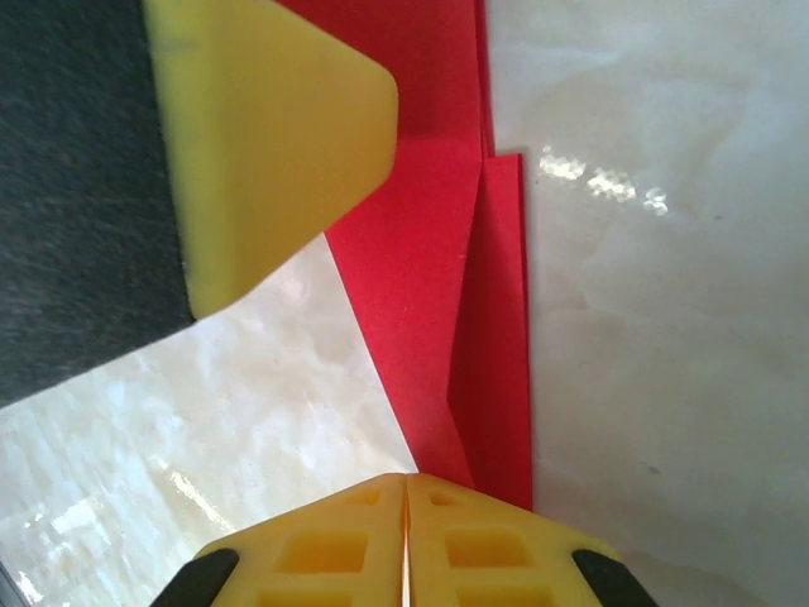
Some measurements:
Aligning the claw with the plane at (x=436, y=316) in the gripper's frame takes 0.5 cm to the right and 3.2 cm up.
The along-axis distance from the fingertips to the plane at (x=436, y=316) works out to 1.2 cm.
